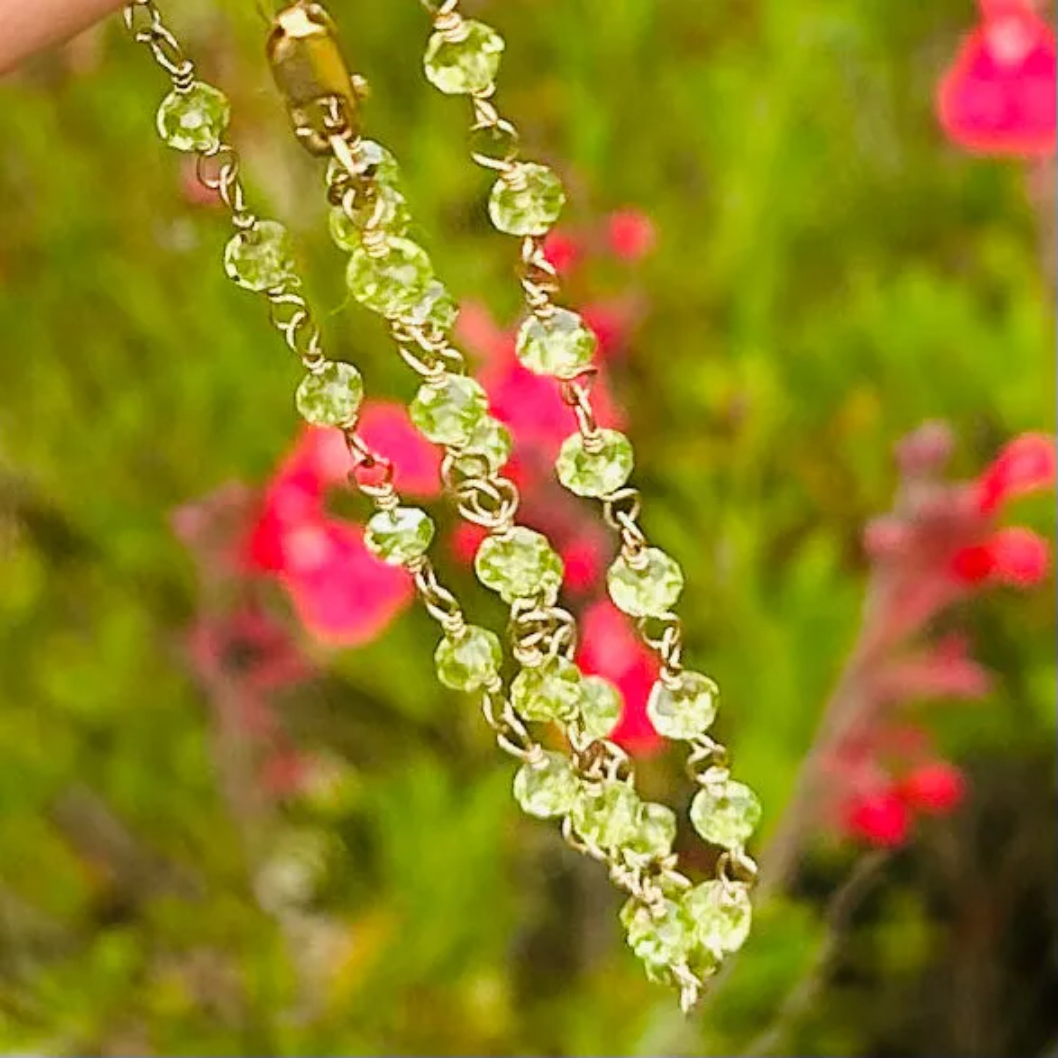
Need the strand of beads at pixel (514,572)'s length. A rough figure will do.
around 4cm
